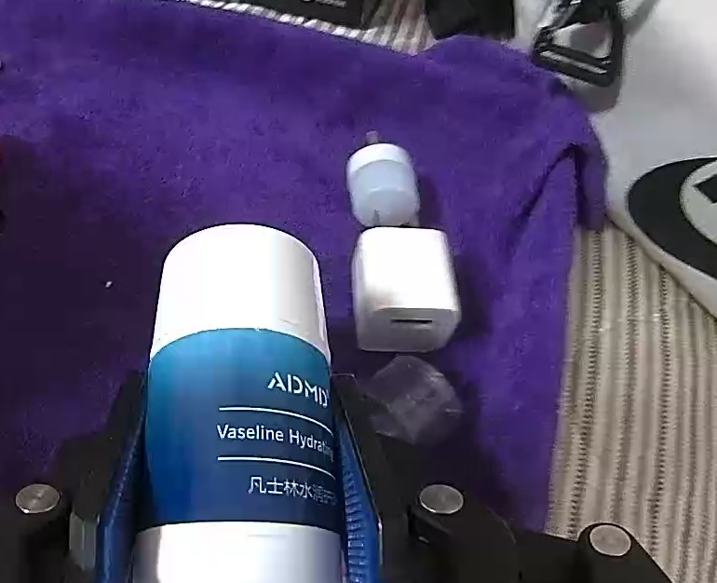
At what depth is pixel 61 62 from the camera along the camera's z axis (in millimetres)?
226

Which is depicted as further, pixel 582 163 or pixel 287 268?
pixel 582 163

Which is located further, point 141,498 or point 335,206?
point 335,206

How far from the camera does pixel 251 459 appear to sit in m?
0.086

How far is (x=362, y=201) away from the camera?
19.1 centimetres

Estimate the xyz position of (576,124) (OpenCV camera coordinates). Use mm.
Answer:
(79, -56, 186)

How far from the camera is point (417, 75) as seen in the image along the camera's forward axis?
0.208m

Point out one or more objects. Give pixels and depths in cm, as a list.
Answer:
- purple towel [182,96]: 22.4 cm
- blue-and-white bottle [242,431]: 8.8 cm
- white charger [403,290]: 15.9 cm

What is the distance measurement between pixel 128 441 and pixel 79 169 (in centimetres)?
14.8

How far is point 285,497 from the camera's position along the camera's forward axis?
0.085 metres

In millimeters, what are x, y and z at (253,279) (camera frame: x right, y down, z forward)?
(-19, -2, 105)

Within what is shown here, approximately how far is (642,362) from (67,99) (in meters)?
0.259

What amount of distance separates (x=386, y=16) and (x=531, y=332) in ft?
0.699

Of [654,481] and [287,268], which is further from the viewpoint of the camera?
[654,481]

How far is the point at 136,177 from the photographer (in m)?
0.199

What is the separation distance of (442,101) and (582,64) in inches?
2.25

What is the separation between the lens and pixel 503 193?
0.659 ft

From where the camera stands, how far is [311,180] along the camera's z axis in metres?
0.208
